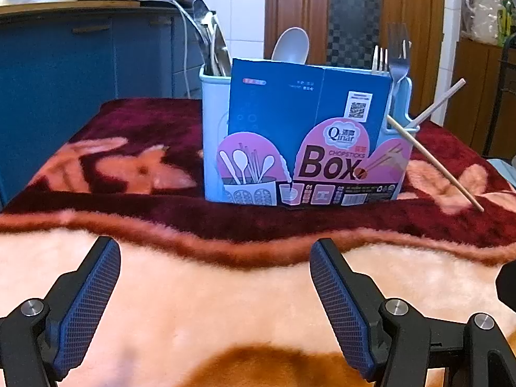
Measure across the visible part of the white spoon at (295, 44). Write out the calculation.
True span ≈ 2.9 cm
Opposite edges: (276, 42), (310, 47)
Apparent span = √((310 - 276)² + (47 - 42)²) = 34 px
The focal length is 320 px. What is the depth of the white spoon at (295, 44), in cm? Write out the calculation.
Distance = focal length · true span / apparent span = 320 · 2.9 / 34 = 27.3 cm
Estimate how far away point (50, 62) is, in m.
0.68
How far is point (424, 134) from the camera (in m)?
0.43
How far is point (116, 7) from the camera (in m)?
0.83
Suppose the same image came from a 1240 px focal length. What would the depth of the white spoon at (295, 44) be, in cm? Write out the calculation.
Distance = focal length · true span / apparent span = 1240 · 2.9 / 34 = 105.8 cm
